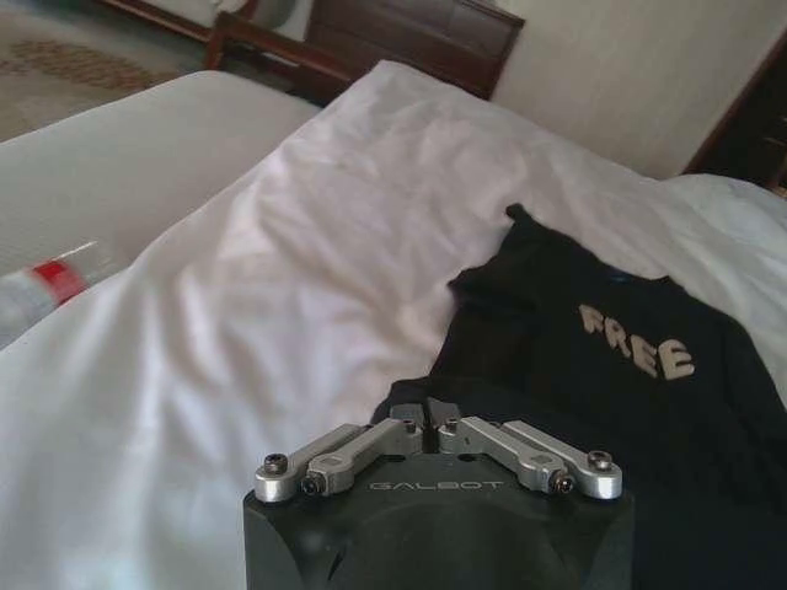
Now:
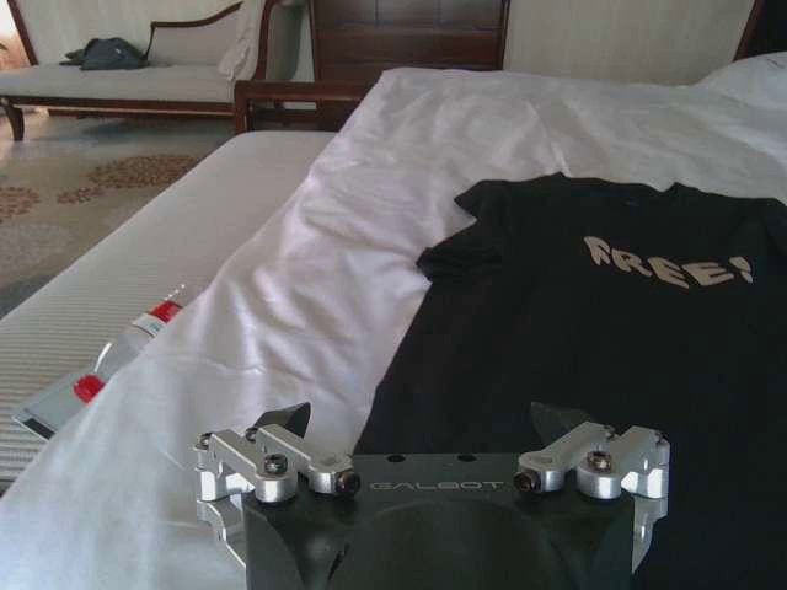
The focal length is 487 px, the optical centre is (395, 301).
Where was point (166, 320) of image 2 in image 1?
[55, 287]
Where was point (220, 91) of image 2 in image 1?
[200, 11]
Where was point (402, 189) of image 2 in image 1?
[378, 215]
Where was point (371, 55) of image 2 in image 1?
[370, 35]
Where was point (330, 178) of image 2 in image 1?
[300, 172]
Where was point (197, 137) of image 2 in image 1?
[158, 49]
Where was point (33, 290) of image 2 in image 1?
out of view
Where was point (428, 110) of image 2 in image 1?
[419, 122]
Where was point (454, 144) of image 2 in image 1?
[439, 173]
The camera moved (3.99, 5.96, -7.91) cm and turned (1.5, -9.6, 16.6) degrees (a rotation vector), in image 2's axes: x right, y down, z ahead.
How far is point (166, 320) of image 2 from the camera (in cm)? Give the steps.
Match in image 1: (55, 287)
Lens distortion: small
Corrected for the turn = (55, 287) rotated by (-1.5, 9.6, -16.6) degrees = (174, 378)
Shift in y = 378 - 320 = 58 px
Pixels from centre = 378 - 301 = 77 px
Depth = (focal length * move down - pixels from centre * move ahead) / shift = (487 * 5.96 - 77 * (-7.91)) / 58 = (2902.52 - (-609.07)) / 58 = 3511.59 / 58 = 60.5 cm
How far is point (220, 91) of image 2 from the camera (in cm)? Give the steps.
Match in image 1: (200, 11)
Lens distortion: small
Corrected for the turn = (200, 11) rotated by (-1.5, 9.6, -16.6) degrees = (224, 96)
Shift in y = 96 - 91 = 5 px, too small to triangulate
Estimated depth ≈ 275.1 cm
